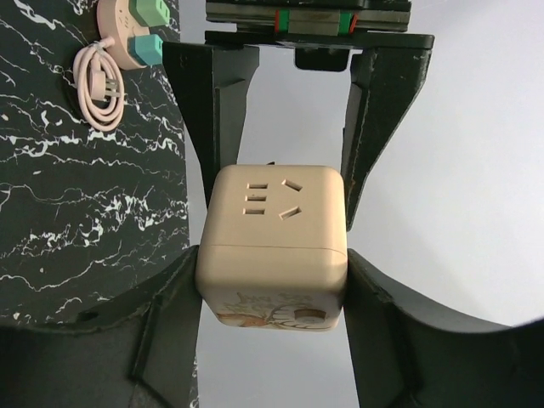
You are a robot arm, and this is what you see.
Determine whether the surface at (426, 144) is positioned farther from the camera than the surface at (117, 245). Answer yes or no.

yes

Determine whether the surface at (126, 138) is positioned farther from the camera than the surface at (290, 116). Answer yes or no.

no

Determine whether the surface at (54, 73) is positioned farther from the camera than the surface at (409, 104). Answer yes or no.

yes

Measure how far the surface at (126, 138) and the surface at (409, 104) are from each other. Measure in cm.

48.2 cm

